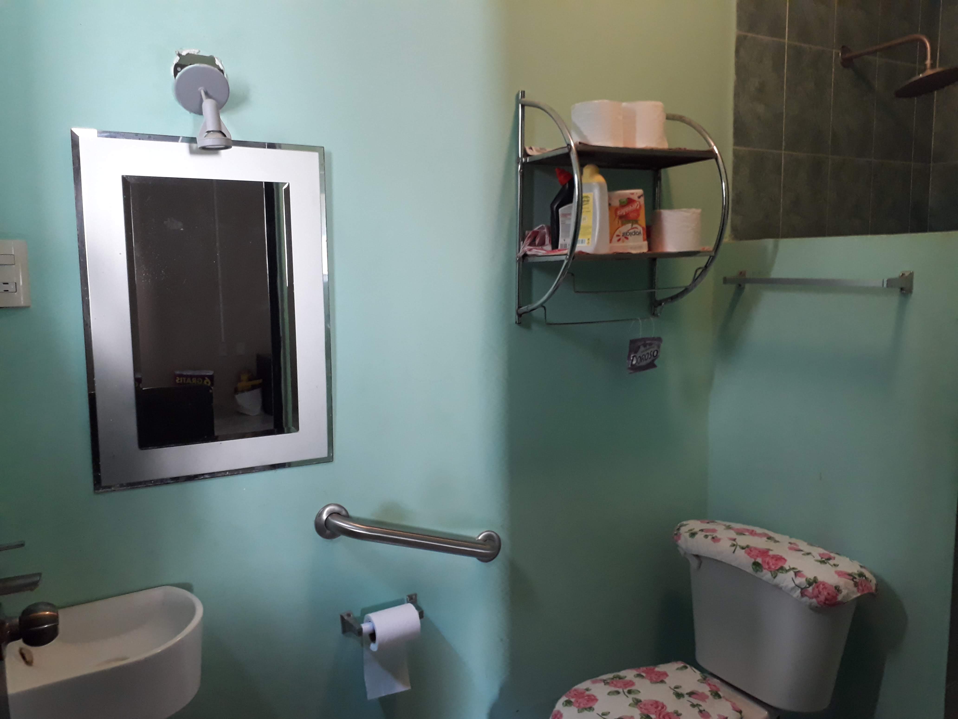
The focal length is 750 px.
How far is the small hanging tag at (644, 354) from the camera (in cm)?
191.5
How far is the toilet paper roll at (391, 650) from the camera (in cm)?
165.2
